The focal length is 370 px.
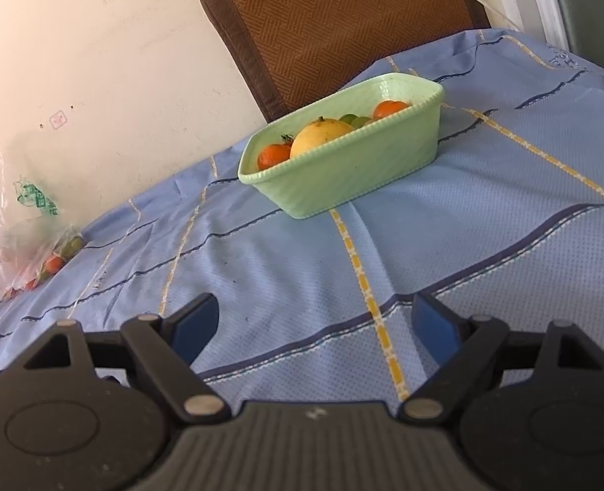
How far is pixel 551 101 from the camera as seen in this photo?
25.9 cm

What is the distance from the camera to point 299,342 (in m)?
0.19

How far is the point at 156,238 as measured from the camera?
41.9 cm

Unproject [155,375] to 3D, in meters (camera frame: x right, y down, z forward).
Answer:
(-0.030, 0.027, 0.068)

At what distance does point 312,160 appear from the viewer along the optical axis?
252mm

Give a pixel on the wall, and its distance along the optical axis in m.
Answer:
(23, 56), 0.438 m

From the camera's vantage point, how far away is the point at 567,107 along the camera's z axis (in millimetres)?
239

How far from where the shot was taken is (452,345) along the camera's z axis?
97 mm

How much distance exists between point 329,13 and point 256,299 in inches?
16.31

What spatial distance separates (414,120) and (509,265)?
0.422 ft

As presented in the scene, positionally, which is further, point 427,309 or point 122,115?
point 122,115

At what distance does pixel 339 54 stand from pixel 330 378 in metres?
0.45

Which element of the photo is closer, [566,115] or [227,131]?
[566,115]

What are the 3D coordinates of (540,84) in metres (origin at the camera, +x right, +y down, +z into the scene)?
(0.242, -0.157, 0.293)

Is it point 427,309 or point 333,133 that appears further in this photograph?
point 333,133

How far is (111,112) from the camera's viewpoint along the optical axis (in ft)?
1.69

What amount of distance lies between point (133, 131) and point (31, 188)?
0.788 ft

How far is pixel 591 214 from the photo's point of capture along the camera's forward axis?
5.80 inches
